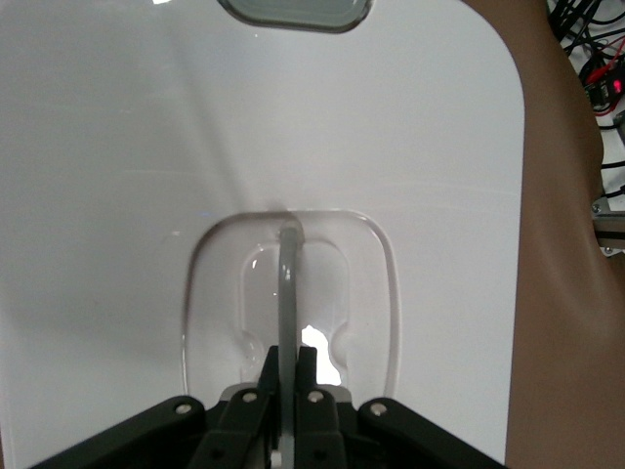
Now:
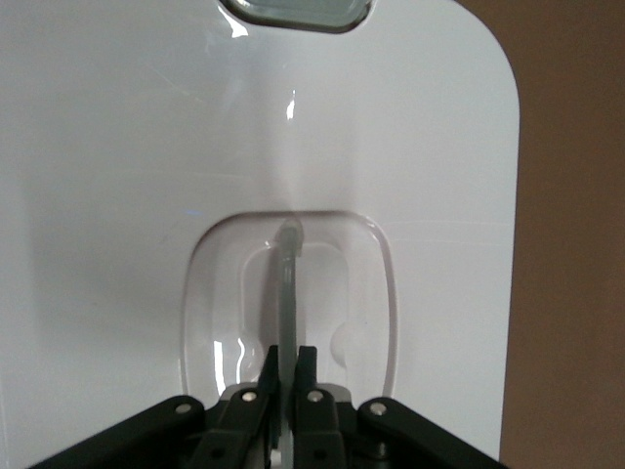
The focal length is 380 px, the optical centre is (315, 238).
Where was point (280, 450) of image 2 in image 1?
moved
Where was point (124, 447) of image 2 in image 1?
on the gripper
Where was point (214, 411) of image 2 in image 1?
on the gripper
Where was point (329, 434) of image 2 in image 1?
on the gripper
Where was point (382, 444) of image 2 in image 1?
on the gripper
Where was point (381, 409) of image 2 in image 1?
on the gripper
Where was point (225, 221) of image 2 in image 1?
moved
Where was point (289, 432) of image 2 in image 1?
moved
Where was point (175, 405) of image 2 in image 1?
on the gripper
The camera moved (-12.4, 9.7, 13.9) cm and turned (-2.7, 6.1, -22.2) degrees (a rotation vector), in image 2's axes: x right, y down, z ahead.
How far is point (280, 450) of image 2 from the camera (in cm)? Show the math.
Same point in image 1: it moved, so can't triangulate
Depth: about 12.5 cm
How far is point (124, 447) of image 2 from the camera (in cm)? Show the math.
Same point in image 1: it moves with the camera, so can't triangulate
Depth: about 9.4 cm
